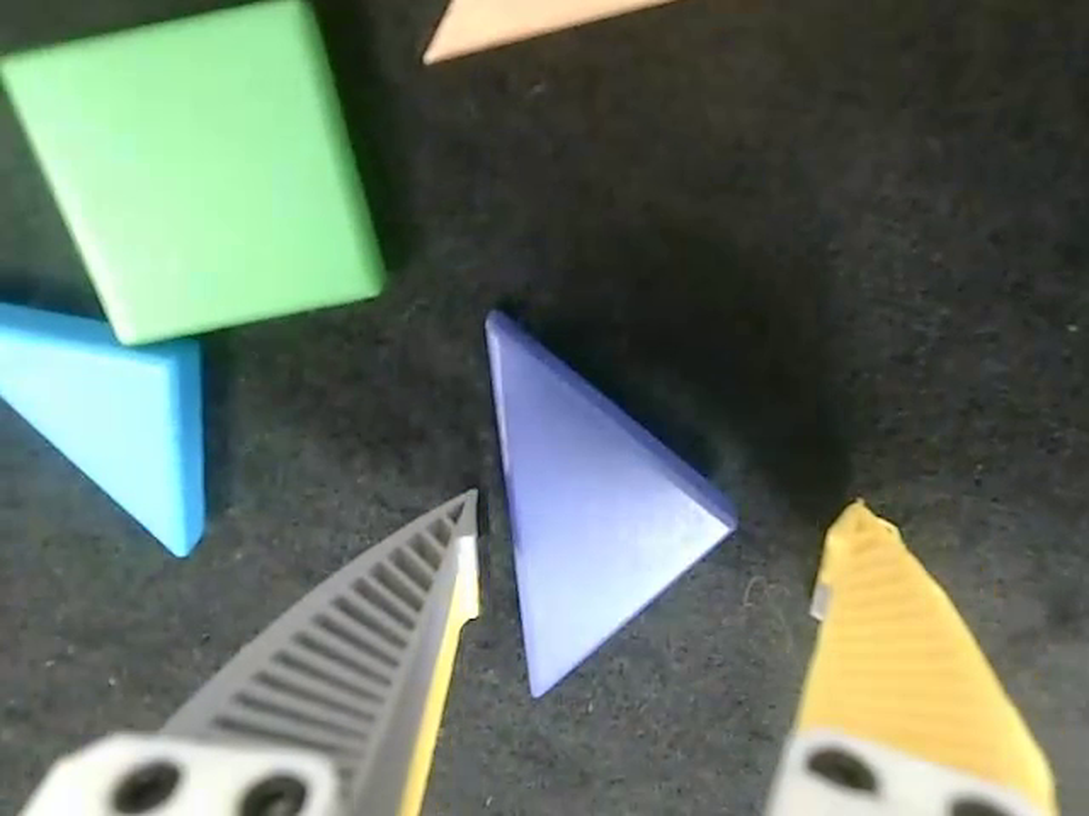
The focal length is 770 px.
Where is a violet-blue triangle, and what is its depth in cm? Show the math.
Position in the image: (587, 500)
Edges: (509, 504), (707, 480)
Span in pixels = √((707 - 509)² + (504 - 480)²) = 199 px
Real span ≈ 3.2 cm
Depth = focal length · real span / span in pixels = 770 · 3.2 / 199 = 12.4 cm
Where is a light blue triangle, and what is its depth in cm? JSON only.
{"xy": [111, 417], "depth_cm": 11.2}
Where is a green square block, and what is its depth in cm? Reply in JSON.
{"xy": [196, 162], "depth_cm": 9.8}
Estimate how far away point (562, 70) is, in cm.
10.3
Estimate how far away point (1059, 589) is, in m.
0.141
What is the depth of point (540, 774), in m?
0.160
